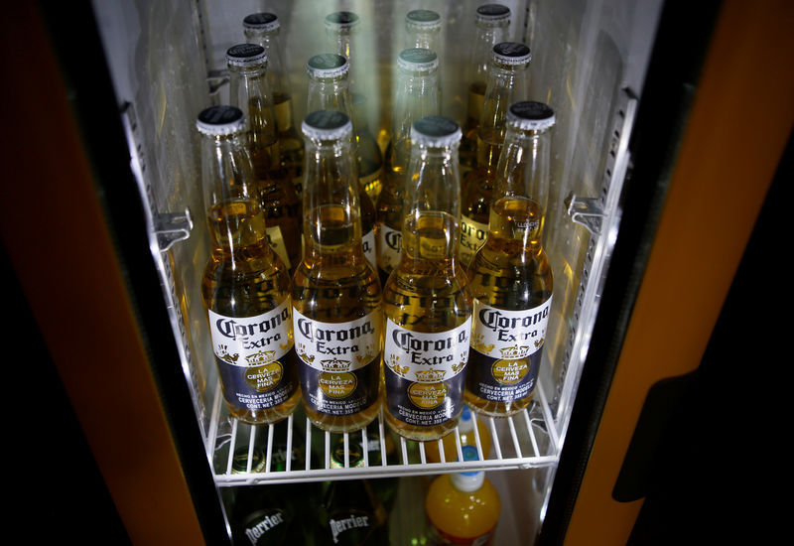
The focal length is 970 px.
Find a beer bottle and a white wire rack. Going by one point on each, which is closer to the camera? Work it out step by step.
Beer bottle: at (428, 295), depth ≈ 64.0 cm
White wire rack: at (380, 453), depth ≈ 78.2 cm
Compare the depths: 64.0 < 78.2
Closer: beer bottle
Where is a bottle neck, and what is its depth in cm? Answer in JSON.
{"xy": [330, 202], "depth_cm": 61.5}
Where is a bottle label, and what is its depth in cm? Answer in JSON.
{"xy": [255, 357], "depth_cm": 65.3}
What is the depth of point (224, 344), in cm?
64.5
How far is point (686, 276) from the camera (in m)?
0.55
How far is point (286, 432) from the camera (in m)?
0.83
